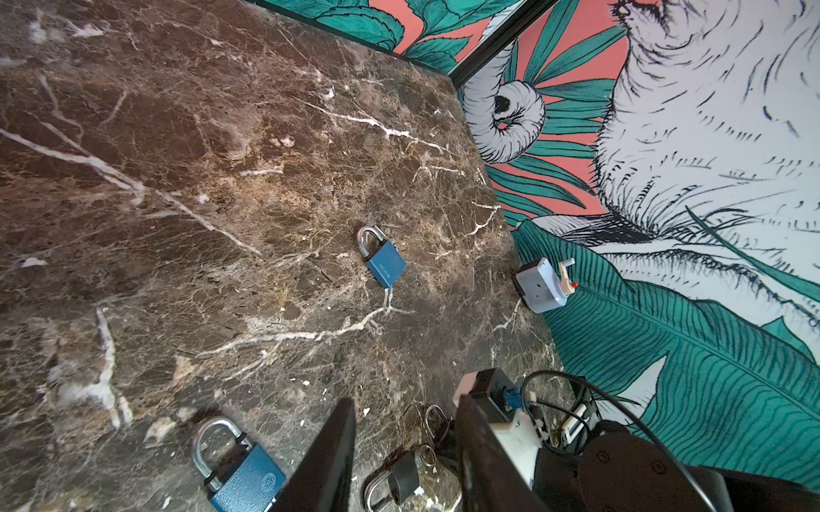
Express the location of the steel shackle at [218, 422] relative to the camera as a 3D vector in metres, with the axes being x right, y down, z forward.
[-0.129, 0.115, 0.202]
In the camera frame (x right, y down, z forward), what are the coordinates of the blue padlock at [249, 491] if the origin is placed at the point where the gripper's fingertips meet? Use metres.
[-0.104, 0.107, 0.103]
